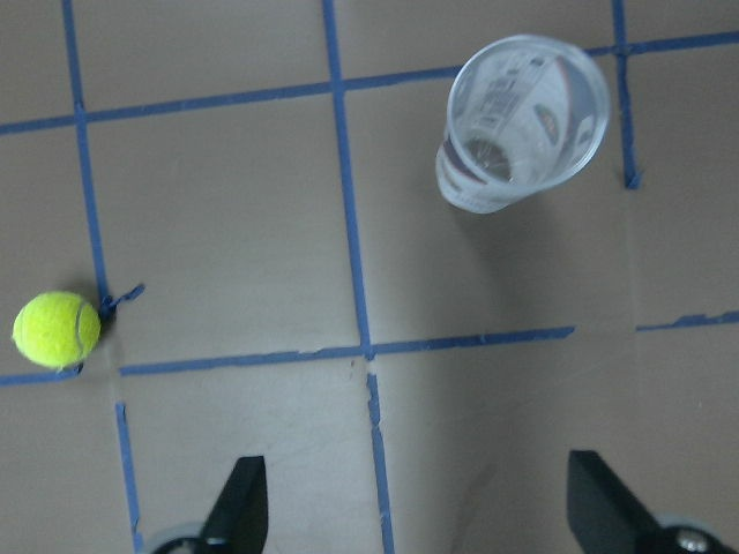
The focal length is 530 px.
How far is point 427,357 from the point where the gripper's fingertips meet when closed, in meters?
0.327

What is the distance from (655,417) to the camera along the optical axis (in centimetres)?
47.4

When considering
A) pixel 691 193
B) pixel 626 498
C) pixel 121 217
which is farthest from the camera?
pixel 121 217

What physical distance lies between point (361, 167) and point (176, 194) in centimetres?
17.3

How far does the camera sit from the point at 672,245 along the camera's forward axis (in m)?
0.463

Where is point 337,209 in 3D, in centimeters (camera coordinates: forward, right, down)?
(48.1, -3.3, -6.0)

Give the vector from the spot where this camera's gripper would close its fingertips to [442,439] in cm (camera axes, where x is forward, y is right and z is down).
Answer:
(32.9, 5.1, 9.1)

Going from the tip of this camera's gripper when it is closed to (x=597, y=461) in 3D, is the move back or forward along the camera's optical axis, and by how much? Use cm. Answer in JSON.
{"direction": "back", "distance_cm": 2.1}

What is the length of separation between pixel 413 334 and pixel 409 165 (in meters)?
0.151

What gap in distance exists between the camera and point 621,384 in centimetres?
47.4

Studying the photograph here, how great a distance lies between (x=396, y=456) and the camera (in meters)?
0.493

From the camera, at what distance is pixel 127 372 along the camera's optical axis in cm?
50.6

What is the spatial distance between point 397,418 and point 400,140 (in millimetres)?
252

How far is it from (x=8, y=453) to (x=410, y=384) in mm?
400

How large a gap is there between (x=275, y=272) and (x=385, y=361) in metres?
0.129

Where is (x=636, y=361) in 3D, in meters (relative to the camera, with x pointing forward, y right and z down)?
(0.472, 0.232, 0.076)

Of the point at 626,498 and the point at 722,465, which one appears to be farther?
the point at 722,465

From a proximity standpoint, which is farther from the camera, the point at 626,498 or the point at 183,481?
the point at 183,481

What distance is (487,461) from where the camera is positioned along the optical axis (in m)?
0.487

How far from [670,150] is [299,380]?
0.384 metres

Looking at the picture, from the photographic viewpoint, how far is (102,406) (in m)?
0.510

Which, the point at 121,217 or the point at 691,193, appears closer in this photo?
the point at 691,193

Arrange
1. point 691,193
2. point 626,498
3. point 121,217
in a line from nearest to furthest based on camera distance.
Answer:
point 626,498
point 691,193
point 121,217

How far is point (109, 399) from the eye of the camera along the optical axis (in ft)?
1.670

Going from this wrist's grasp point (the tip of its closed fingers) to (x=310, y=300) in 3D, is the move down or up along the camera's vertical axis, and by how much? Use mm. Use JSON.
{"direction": "up", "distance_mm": 36}

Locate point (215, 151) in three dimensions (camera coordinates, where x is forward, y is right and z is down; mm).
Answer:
(485, -145, -113)

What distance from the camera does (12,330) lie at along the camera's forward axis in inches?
20.10
